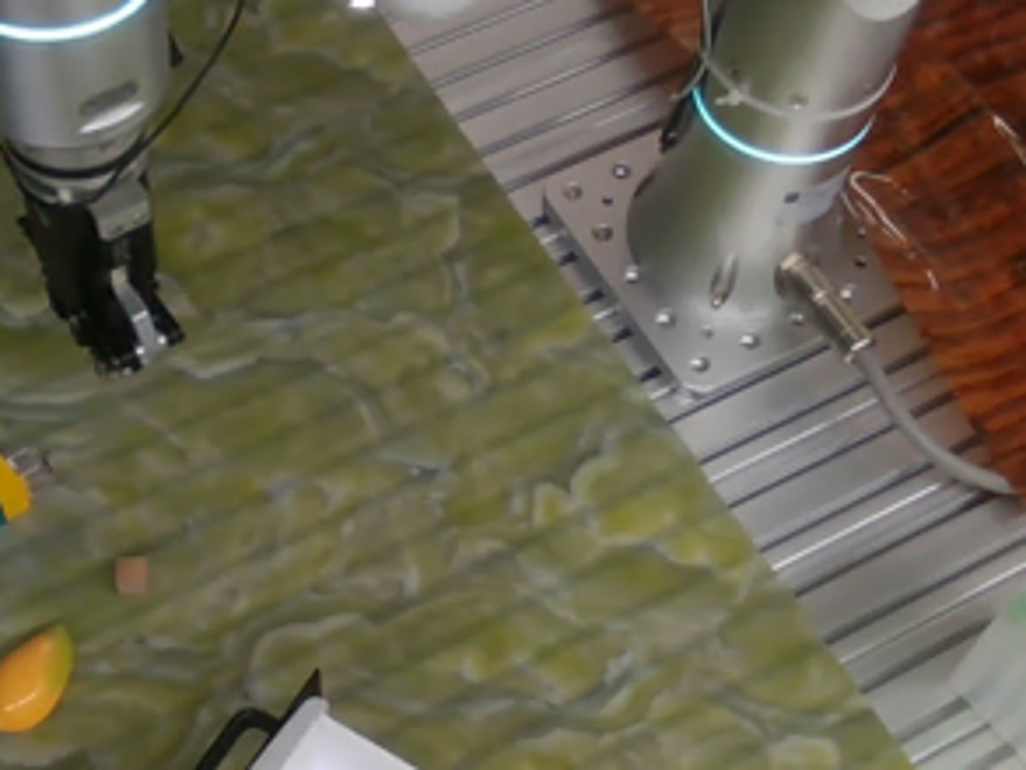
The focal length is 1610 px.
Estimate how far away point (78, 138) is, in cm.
73.4
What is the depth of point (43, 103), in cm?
71.1
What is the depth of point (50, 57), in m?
0.688
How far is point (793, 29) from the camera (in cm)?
98.9
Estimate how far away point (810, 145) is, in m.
1.072
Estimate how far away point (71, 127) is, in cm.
72.8
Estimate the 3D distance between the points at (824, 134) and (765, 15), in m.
0.103
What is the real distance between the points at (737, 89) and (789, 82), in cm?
4.1
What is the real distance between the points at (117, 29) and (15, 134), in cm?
7.6
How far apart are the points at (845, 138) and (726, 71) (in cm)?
9.6
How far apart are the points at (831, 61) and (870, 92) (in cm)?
5.8
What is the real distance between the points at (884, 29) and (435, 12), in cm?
44.5
